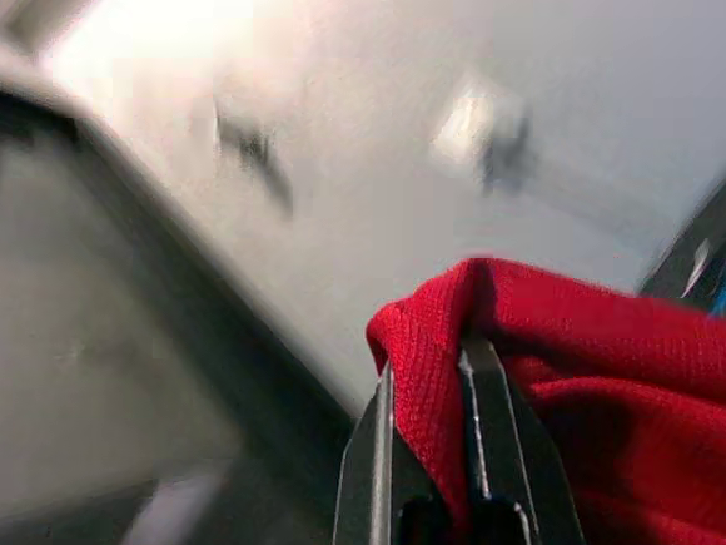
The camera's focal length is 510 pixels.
**Question:** Let me know the depth of the surface at (623, 321).
A. 2.3 inches
B. 3.8 inches
**Answer:** B

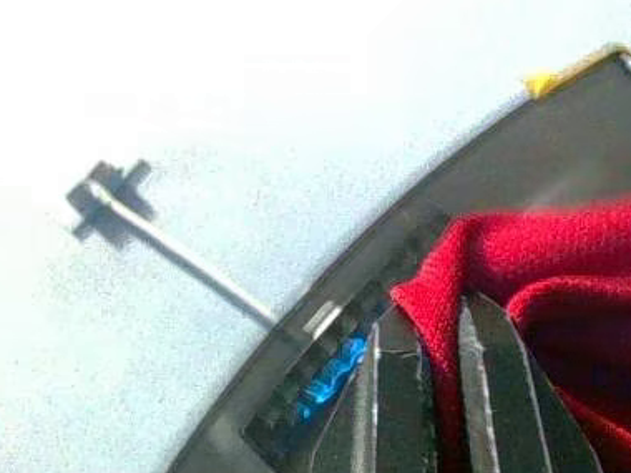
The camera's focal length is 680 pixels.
**Question:** Let me know the depth of the surface at (494, 312).
A. 3.4 inches
B. 0.7 inches
C. 1.6 inches
**Answer:** A

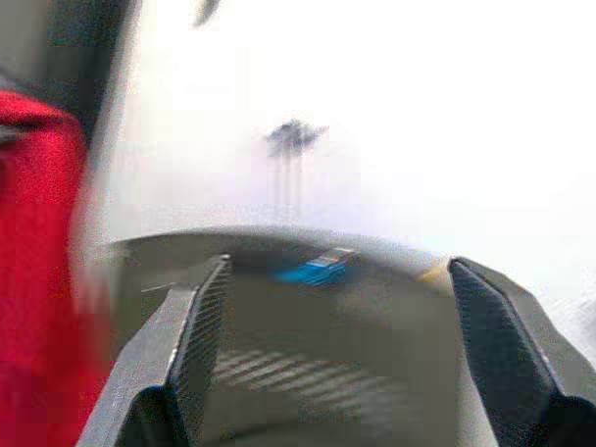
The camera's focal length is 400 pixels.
**Question:** Let me know the depth of the surface at (516, 295).
A. 9.6 inches
B. 2.0 inches
C. 3.3 inches
D. 5.6 inches
**Answer:** C

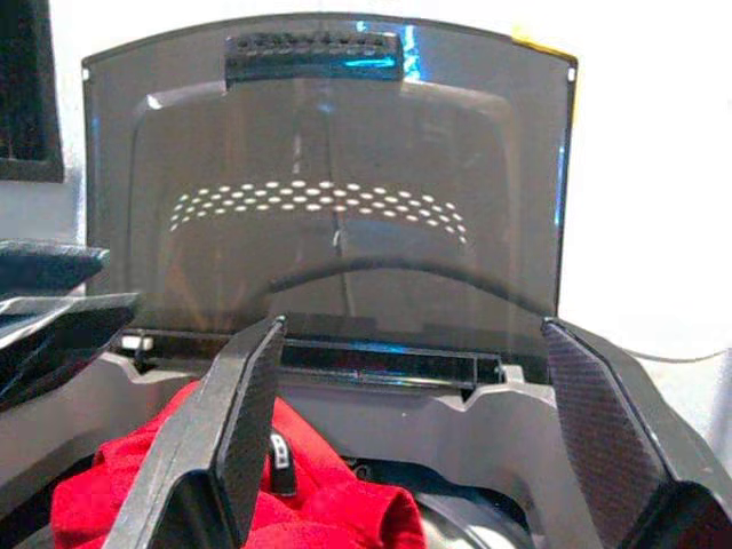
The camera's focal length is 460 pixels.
**Question:** Let me know the depth of the surface at (333, 108).
A. 30.5 inches
B. 15.3 inches
C. 121.2 inches
D. 60.8 inches
**Answer:** B

